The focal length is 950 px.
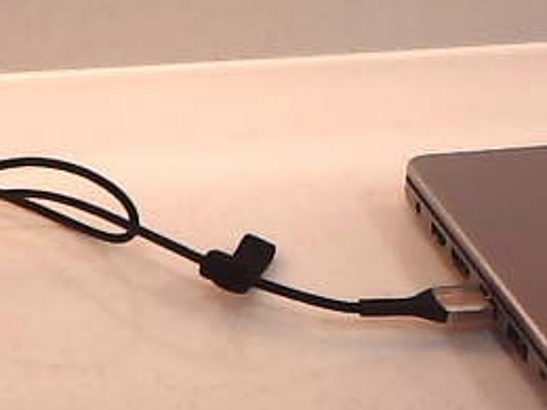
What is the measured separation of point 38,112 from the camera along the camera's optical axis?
0.464 meters

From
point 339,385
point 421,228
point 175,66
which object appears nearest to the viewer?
point 339,385

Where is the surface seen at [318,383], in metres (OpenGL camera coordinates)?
(0.013, -0.054, -0.295)

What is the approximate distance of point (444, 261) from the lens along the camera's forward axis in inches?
14.06

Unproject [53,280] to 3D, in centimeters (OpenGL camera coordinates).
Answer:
(-7.8, -2.7, -33.7)

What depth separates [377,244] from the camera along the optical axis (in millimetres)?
366

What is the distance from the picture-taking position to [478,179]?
1.203 ft

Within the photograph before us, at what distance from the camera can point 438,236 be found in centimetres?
35.1

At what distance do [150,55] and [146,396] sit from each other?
0.269 meters

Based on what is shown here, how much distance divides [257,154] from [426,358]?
0.150 meters

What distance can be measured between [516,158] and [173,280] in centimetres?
14.4

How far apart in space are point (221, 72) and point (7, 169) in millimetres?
147

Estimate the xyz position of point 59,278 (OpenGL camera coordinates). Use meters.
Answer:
(-0.076, -0.027, -0.338)

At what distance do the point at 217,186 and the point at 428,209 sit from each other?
0.092 metres

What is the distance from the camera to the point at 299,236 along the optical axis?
1.209 ft

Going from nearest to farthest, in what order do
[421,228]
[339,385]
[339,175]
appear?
[339,385], [421,228], [339,175]

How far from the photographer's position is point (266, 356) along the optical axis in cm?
30.5

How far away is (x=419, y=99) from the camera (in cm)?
48.7

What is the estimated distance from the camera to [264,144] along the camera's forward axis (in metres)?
0.439

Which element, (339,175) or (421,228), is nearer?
(421,228)

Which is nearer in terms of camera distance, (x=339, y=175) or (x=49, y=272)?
(x=49, y=272)

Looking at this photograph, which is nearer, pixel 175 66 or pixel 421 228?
pixel 421 228

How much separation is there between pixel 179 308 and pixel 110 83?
20.7 centimetres
